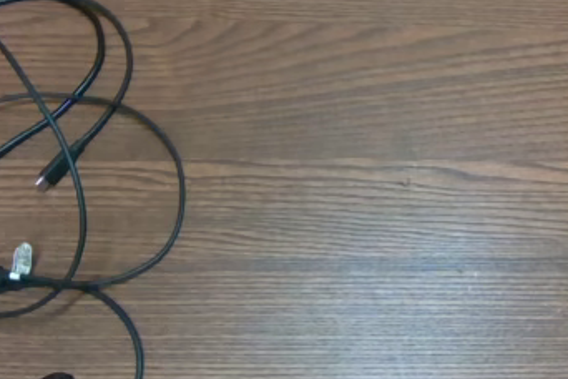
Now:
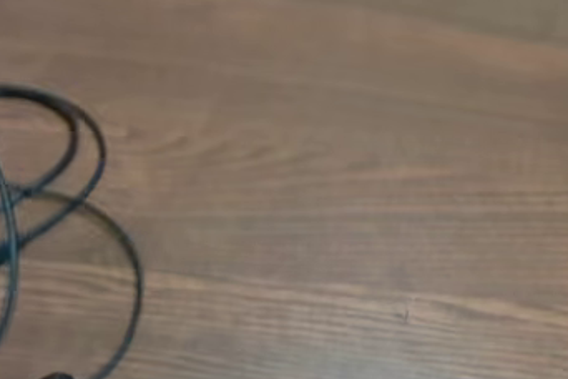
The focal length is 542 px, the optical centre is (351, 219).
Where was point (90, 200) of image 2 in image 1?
[126, 100]
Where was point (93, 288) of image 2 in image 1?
[145, 181]
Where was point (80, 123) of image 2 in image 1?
[103, 22]
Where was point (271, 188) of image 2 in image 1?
[283, 68]
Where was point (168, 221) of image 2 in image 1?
[196, 113]
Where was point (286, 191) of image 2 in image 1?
[297, 70]
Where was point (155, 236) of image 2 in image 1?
[187, 129]
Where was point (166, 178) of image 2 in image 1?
[189, 69]
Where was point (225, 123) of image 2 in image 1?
[234, 1]
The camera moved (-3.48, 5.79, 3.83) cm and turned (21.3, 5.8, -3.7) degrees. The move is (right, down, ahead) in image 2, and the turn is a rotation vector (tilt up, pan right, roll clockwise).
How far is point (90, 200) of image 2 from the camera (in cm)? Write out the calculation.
In image 1: (126, 100)
Lens distortion: small
With the camera's turn undone = (126, 100) rotated by (-21.3, -5.8, 3.7) degrees = (65, 287)
Parallax in y = 287 - 200 = 87 px
Pixels from centre = 287 - 219 = 68 px
Depth = (focal length * move down - pixels from centre * move ahead) / parallax = (542 * 5.79 - 68 * 3.83) / 87 = (3138.18 - 260.44) / 87 = 2877.74 / 87 = 33.1 cm
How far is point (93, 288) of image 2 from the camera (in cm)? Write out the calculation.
In image 1: (145, 181)
Lens distortion: small
With the camera's turn undone = (145, 181) rotated by (-21.3, -5.8, 3.7) degrees = (65, 374)
Parallax in y = 374 - 288 = 86 px
Pixels from centre = 374 - 219 = 155 px
Depth = (focal length * move down - pixels from centre * move ahead) / parallax = (542 * 5.79 - 155 * 3.83) / 86 = (3138.18 - 593.65) / 86 = 2544.53 / 86 = 29.6 cm
